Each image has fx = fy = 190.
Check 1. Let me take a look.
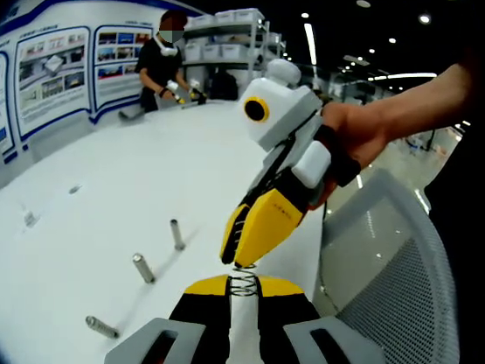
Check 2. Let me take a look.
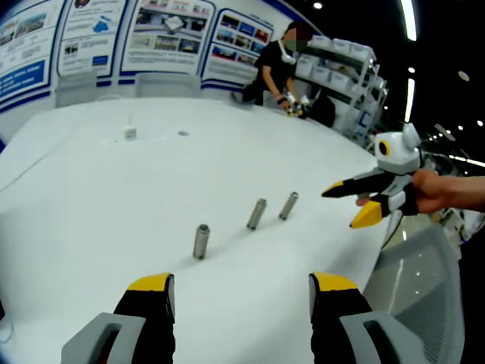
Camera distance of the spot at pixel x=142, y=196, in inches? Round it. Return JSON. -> {"result_in": 11}
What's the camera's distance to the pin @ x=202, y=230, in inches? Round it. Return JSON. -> {"result_in": 8}
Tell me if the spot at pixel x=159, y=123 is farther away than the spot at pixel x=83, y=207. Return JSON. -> {"result": true}
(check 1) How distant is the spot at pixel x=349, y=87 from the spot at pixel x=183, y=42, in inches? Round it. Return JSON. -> {"result_in": 205}
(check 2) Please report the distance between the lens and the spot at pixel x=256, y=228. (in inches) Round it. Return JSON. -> {"result_in": 12}
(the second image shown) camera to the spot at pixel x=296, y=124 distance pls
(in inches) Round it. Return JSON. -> {"result_in": 47}
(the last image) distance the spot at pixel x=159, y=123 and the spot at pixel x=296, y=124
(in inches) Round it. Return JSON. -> {"result_in": 36}
